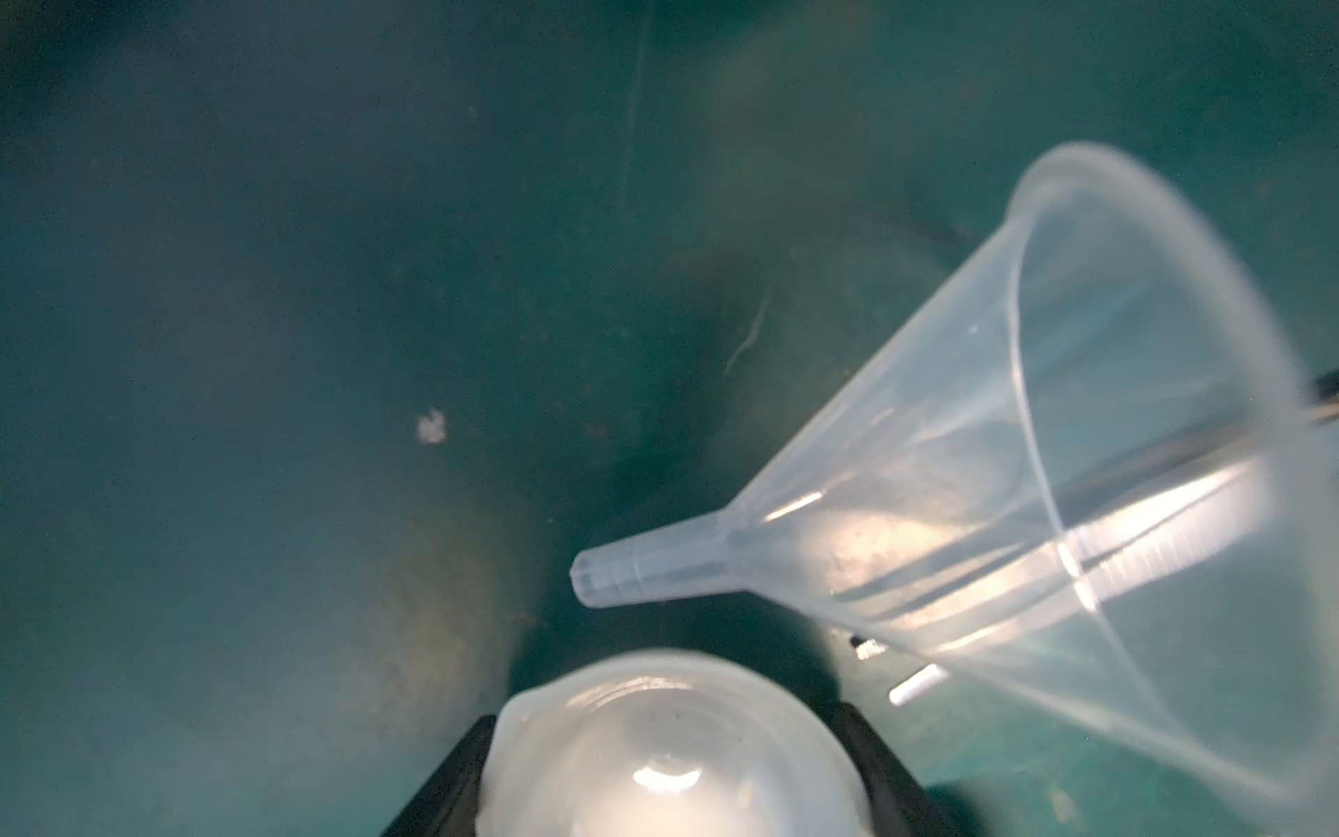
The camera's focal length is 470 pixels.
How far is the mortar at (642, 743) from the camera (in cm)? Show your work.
Actual size ≈ 6.1 cm
Opposite edges: (491, 743), (842, 743)
Size in the image = 842 - 491 = 351 px
Distance = focal length * actual size / size in the image = 470 * 6.1 / 351 = 8.2 cm
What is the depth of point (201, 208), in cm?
7.7
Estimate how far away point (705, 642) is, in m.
0.09
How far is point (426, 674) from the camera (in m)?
0.10
